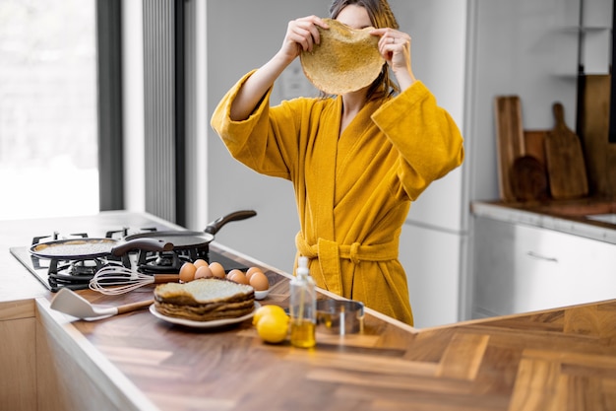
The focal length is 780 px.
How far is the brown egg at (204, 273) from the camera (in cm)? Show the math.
Endpoints: (194, 275), (212, 275)
Real span ≈ 4.3 cm
Span in pixels = 212 - 194 = 18 px
Depth = focal length · real span / span in pixels = 780 · 4.3 / 18 = 186.3 cm
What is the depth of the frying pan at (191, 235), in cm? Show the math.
Endpoints: (126, 241), (256, 212)
Real span ≈ 36.9 cm
Span in pixels = √((256 - 126)² + (241 - 212)²) = 133 px
Depth = focal length · real span / span in pixels = 780 · 36.9 / 133 = 216.4 cm
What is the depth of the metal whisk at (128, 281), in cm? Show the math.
Endpoints: (90, 280), (179, 280)
Real span ≈ 21.7 cm
Span in pixels = 179 - 90 = 89 px
Depth = focal length · real span / span in pixels = 780 · 21.7 / 89 = 190.2 cm
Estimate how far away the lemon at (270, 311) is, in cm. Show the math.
Endpoints: (252, 321), (288, 316)
Real span ≈ 7.2 cm
Span in pixels = √((288 - 252)² + (321 - 316)²) = 36 px
Depth = focal length · real span / span in pixels = 780 · 7.2 / 36 = 156.0 cm
